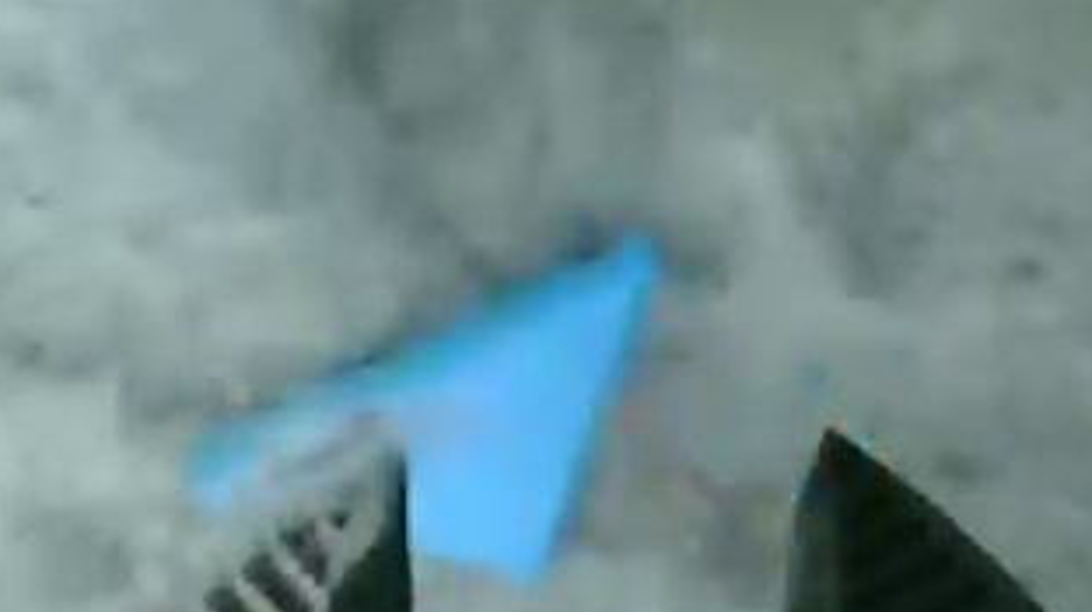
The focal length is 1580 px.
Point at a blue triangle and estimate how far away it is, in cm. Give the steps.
Pixel: (491, 407)
Edges: (414, 347), (522, 578)
Span in pixels = sqrt((522 - 414)^2 + (578 - 347)^2) = 255 px
Actual span: about 2.4 cm
Distance = focal length * actual span / span in pixels = 1580 * 2.4 / 255 = 14.9 cm
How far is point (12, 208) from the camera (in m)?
0.139
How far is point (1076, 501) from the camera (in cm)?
15.2
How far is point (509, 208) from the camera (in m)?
0.139
